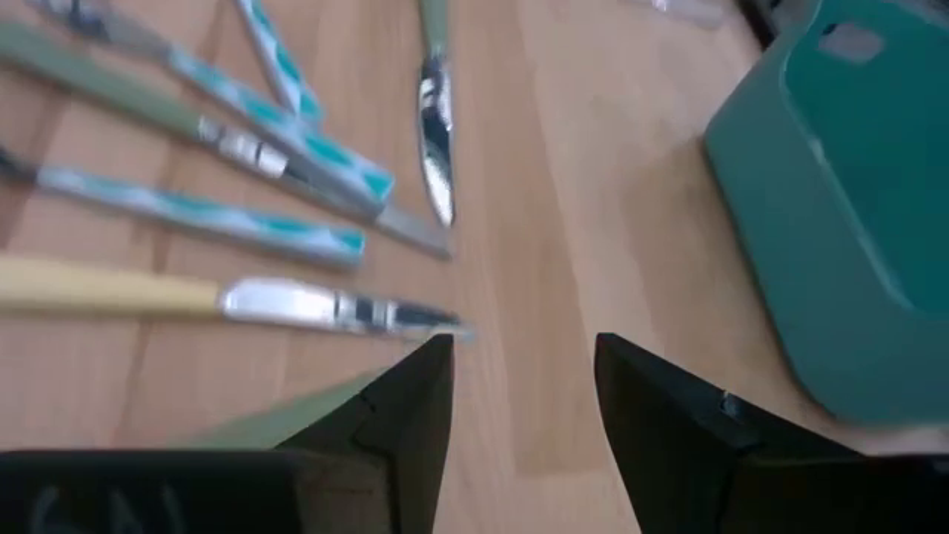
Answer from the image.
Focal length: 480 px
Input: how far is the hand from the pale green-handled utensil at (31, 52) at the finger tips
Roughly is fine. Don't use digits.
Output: nine inches
